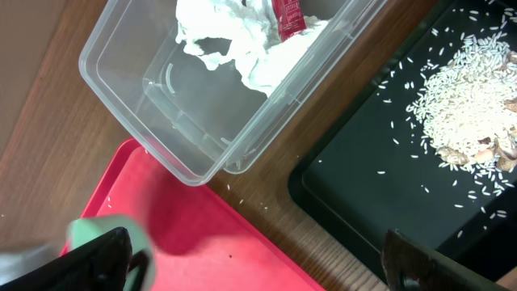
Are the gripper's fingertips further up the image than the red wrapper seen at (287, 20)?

nope

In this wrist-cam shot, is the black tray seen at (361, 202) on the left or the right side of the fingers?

right

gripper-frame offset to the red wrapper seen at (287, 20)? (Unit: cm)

3.0 centimetres to the right; 7.5 centimetres up; 21.1 centimetres forward

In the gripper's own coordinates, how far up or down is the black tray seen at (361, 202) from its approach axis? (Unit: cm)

10.1 centimetres down

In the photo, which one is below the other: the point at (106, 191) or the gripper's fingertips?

the gripper's fingertips

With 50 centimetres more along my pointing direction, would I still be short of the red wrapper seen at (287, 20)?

nope

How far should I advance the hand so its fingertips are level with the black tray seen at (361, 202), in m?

0.158 metres

